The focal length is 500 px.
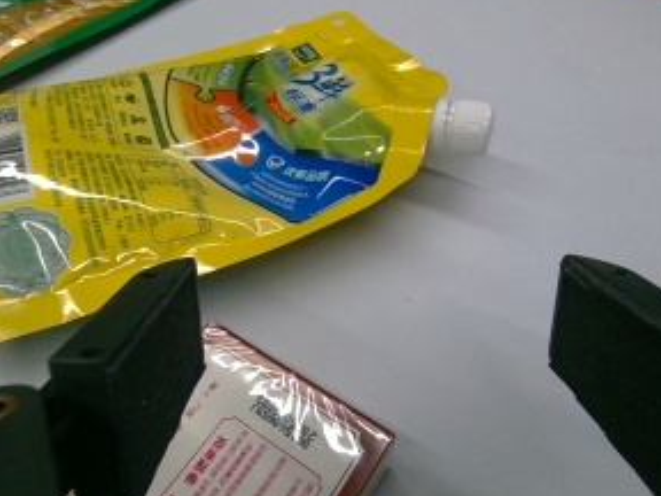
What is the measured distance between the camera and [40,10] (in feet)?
0.95

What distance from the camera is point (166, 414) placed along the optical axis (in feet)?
0.26

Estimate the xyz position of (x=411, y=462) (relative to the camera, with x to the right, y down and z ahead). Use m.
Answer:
(0.023, 0.061, 0.142)

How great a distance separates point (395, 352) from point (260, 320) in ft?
0.15

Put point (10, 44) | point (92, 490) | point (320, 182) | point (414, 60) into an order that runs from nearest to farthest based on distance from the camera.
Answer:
1. point (92, 490)
2. point (320, 182)
3. point (414, 60)
4. point (10, 44)

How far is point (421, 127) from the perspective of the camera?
193 mm

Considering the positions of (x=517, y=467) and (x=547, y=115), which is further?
(x=547, y=115)

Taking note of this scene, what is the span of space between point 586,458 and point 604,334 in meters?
0.08

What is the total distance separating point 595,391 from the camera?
0.08m

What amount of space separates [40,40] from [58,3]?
0.136ft

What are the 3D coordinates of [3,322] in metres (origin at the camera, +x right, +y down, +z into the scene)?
(-0.099, 0.023, 0.151)

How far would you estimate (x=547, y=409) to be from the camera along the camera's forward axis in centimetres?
15.0

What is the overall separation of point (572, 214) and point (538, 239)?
0.02m

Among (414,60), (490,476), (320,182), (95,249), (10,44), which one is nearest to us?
(490,476)

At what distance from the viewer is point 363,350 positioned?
0.16 m

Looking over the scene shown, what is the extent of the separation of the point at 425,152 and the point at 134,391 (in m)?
0.16

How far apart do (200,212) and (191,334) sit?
91 mm

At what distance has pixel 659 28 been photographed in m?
0.29

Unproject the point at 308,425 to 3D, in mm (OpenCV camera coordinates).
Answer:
(-6, 47, 133)

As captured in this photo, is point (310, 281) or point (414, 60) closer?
point (310, 281)

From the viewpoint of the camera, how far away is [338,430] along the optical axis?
0.13 meters

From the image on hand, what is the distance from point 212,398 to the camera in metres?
0.14
